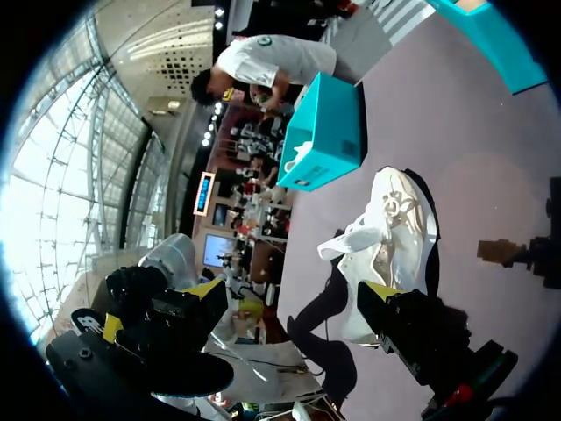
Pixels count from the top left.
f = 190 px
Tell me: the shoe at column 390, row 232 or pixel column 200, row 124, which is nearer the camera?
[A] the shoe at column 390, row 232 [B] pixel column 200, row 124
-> A
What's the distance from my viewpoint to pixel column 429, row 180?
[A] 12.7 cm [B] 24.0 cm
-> B
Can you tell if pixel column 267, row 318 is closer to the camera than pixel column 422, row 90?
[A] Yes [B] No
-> B
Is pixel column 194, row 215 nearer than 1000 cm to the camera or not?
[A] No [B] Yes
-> B
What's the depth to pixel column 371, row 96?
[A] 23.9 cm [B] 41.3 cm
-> B
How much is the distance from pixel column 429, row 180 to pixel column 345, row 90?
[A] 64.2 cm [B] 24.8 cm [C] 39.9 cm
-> C
